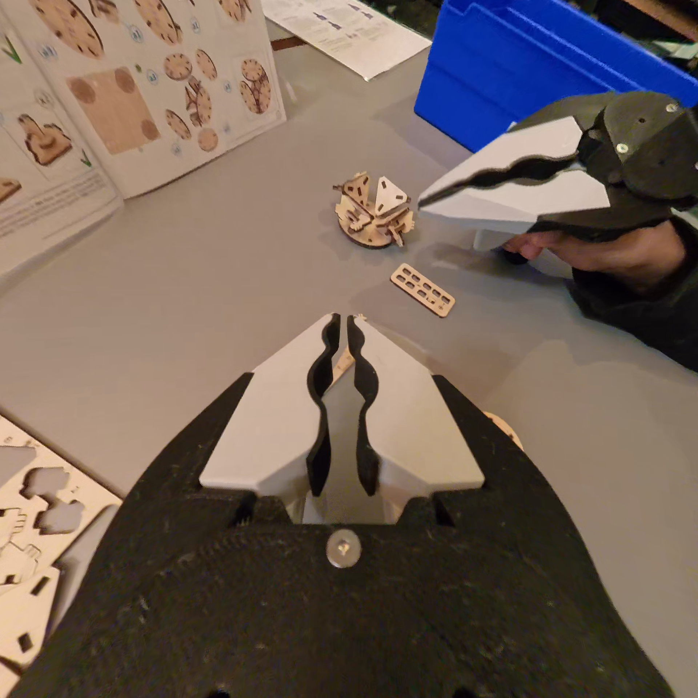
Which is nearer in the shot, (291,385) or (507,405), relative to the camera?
(291,385)

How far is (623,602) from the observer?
0.557 ft

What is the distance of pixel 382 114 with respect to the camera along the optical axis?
1.141 ft

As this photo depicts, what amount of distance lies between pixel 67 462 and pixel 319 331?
0.137 meters

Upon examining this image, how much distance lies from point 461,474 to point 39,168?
256mm

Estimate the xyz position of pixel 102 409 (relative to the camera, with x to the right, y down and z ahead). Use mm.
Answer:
(-127, 31, 151)

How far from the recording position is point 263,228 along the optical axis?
230 millimetres

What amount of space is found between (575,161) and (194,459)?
25.2 cm

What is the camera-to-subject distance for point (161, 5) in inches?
7.30

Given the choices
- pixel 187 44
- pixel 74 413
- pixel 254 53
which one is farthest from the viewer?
pixel 254 53

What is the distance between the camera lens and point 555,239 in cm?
20.8

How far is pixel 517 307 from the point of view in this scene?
10.16 inches

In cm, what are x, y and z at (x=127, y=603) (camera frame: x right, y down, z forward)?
(-3.4, 3.9, 4.4)

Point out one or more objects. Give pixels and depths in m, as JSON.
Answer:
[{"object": "slotted wooden strip", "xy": [422, 289], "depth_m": 0.237}, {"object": "grey table", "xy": [189, 302], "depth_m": 0.188}, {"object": "small assembled wooden model", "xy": [372, 217], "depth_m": 0.218}, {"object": "blue bin", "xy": [548, 64], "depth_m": 0.266}]

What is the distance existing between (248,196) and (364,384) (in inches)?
8.33

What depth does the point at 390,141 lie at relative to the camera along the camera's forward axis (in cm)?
32.7

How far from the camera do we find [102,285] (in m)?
0.179

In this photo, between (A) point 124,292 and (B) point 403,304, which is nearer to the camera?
(A) point 124,292
